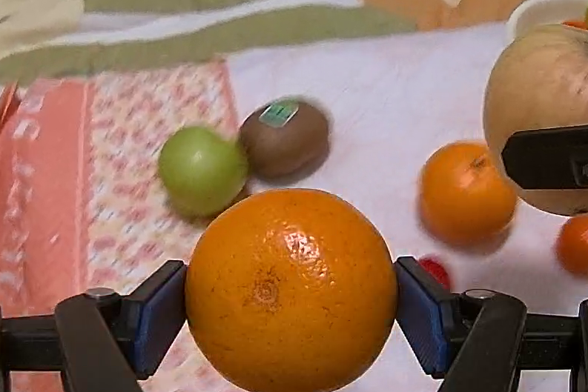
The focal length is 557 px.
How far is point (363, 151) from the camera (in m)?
0.371
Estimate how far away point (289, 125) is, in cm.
33.9
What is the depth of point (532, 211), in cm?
33.1
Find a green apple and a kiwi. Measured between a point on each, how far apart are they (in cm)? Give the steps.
Green apple: pixel (202, 169), depth ≈ 31.0 cm
Kiwi: pixel (287, 135), depth ≈ 33.7 cm
Difference in the image plane ≈ 5.1 cm
Depth difference = 33.7 - 31.0 = 2.7 cm
Distance = √(difference in the image plane² + depth difference²) = √(5.1² + 2.7²) = 5.8 cm
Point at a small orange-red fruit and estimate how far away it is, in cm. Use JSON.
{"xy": [585, 243], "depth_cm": 28.5}
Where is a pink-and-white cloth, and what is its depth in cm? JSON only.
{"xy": [42, 210], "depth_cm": 33.4}
